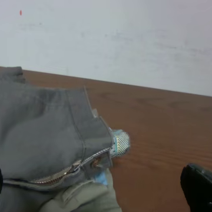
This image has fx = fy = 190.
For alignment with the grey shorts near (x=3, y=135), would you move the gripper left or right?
left
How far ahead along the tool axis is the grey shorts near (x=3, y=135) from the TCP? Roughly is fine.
roughly 16 centimetres
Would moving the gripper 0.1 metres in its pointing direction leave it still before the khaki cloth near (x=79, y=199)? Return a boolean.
false
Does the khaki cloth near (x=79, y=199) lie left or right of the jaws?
left
